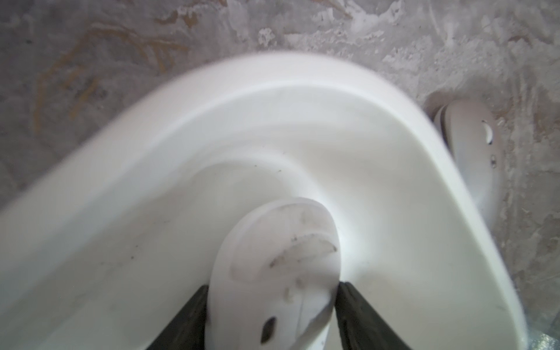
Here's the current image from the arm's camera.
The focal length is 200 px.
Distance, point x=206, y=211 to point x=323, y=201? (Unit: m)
About 0.061 metres.
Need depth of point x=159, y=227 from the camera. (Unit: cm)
About 8.4 centimetres.
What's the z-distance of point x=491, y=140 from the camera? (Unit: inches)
About 5.2 inches.
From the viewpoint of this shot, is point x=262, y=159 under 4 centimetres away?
No.
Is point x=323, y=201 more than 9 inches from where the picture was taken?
No.
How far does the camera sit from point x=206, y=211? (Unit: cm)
About 9.2 centimetres.
